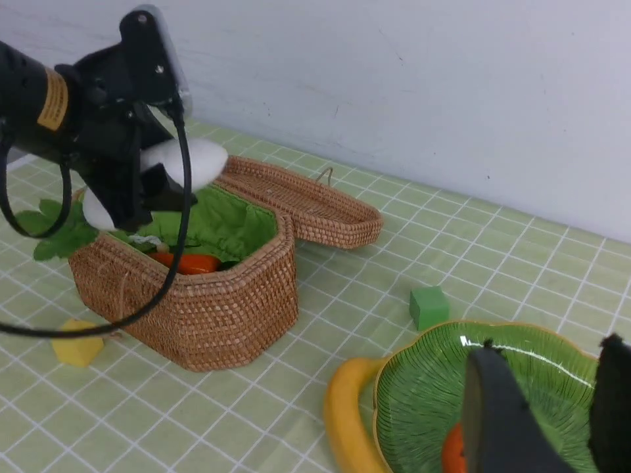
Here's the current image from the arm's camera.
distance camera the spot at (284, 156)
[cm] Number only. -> 103.1
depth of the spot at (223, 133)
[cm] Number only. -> 112.0
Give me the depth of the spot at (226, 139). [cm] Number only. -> 109.1
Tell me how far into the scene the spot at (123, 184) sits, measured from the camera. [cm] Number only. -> 43.7
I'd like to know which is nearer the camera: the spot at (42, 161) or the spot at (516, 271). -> spot at (516, 271)
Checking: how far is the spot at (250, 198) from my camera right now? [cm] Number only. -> 67.8
